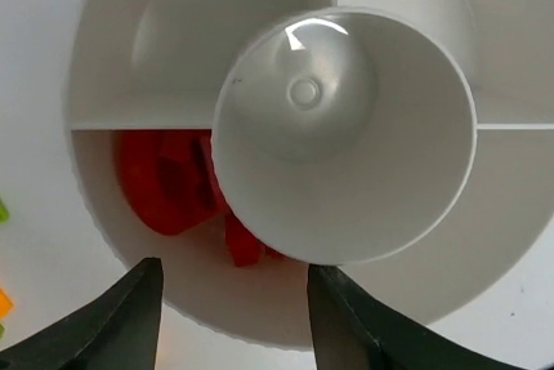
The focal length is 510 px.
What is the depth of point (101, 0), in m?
0.138
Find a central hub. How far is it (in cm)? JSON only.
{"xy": [344, 129], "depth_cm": 20.5}
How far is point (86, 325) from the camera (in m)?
0.093
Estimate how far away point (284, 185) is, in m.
0.163
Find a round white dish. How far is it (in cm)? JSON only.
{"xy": [544, 32], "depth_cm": 14.7}
